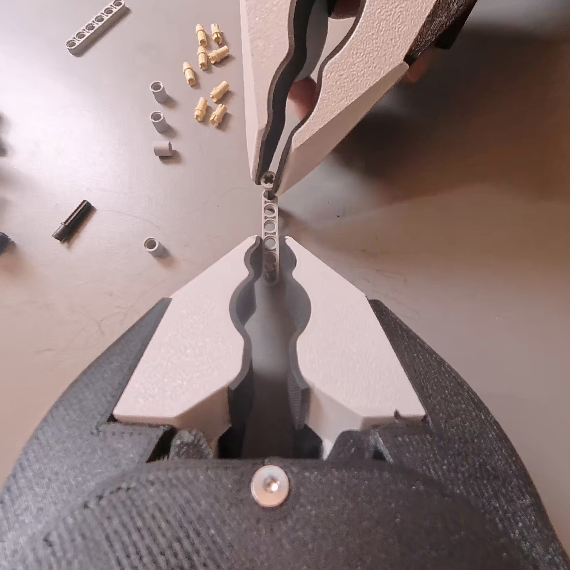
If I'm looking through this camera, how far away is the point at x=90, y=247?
15.1cm
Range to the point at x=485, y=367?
14.6cm
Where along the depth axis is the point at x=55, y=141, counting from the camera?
16.4cm
